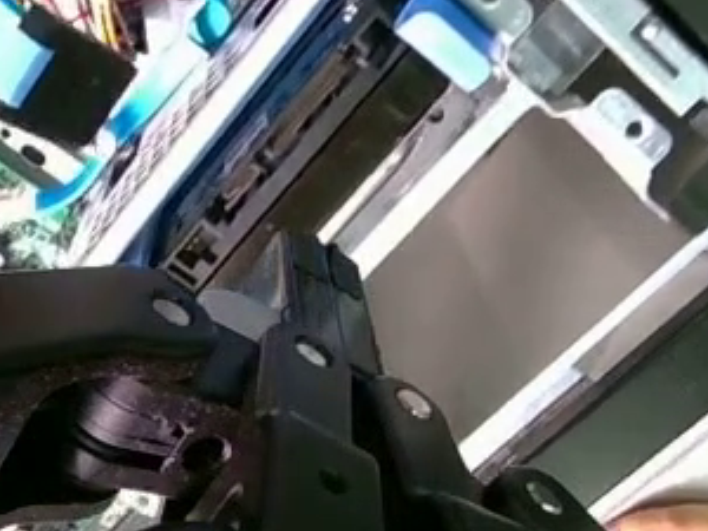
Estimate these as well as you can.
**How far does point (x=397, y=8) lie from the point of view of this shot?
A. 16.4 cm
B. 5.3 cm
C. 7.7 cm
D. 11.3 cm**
A.

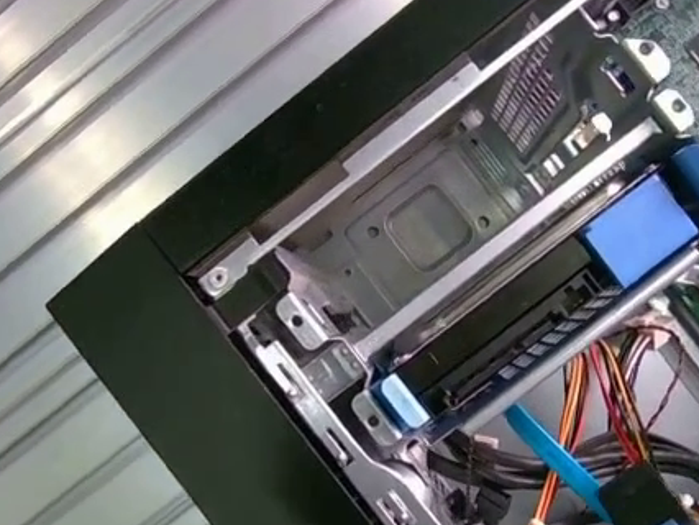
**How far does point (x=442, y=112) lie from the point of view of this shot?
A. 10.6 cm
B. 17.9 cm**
B.

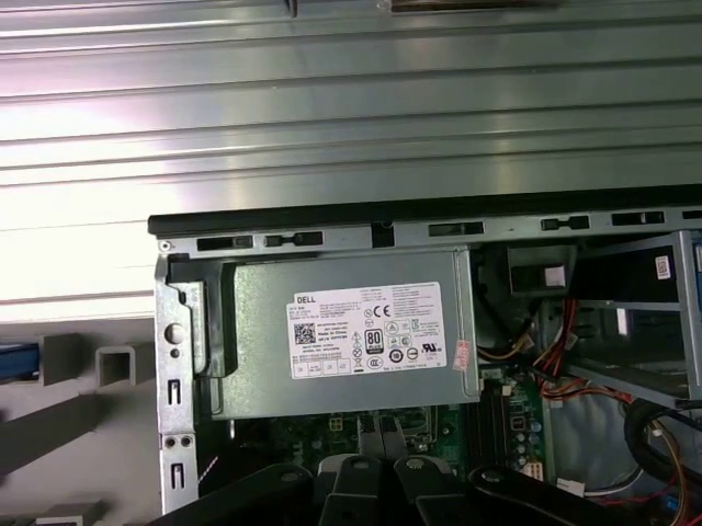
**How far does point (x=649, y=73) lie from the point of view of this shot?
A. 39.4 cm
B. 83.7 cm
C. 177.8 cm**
A.

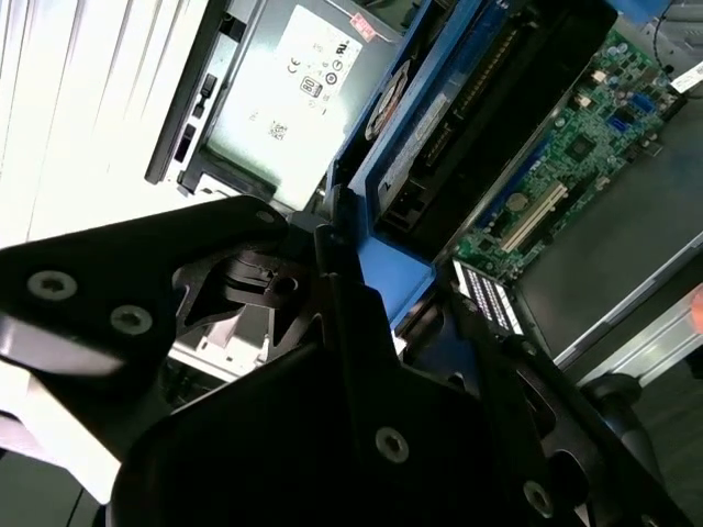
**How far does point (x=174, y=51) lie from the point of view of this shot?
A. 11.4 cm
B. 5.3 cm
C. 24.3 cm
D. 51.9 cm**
C.

